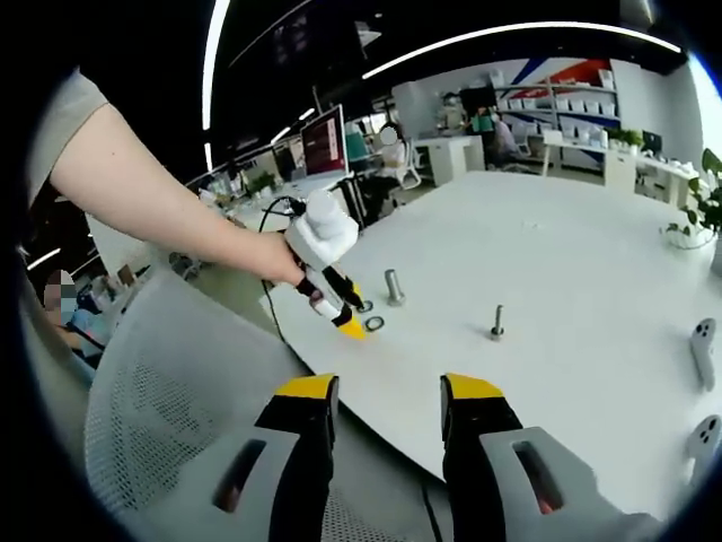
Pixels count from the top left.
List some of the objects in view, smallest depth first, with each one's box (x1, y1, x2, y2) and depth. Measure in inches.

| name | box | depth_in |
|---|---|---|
| metal ring | [364, 316, 385, 332] | 15.7 |
| metal bolt | [385, 269, 405, 306] | 16.3 |
| computer monitor | [301, 105, 349, 176] | 30.1 |
| white office chair | [399, 139, 422, 190] | 106.7 |
| green potted plant | [248, 172, 275, 196] | 117.1 |

